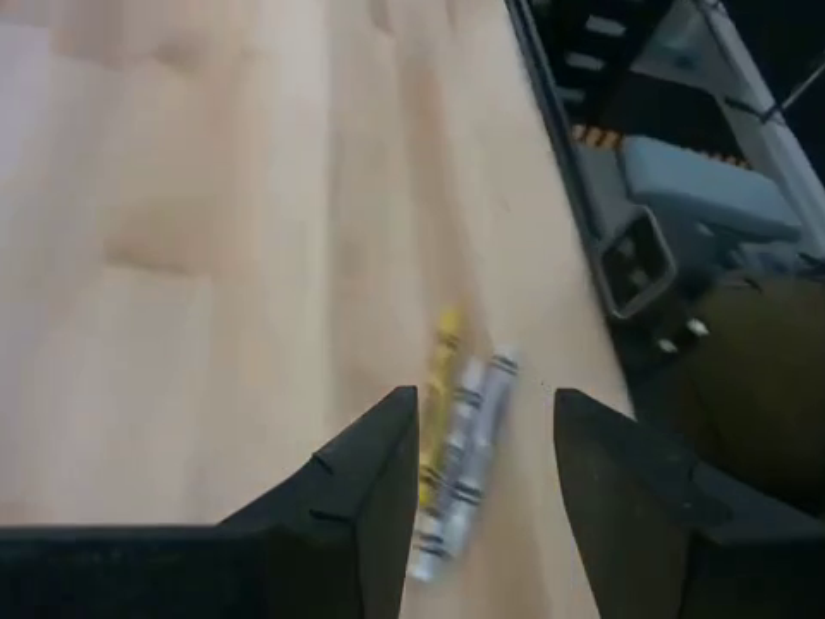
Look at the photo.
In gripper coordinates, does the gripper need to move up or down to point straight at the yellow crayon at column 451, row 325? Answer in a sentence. In the end effector's frame, the vertical direction toward the yellow crayon at column 451, row 325 is down.
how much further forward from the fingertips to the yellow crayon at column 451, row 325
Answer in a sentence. Projected onto the approach axis, the distance from the fingertips to the yellow crayon at column 451, row 325 comes to 13.9 cm.
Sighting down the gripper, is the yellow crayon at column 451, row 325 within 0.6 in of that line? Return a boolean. false
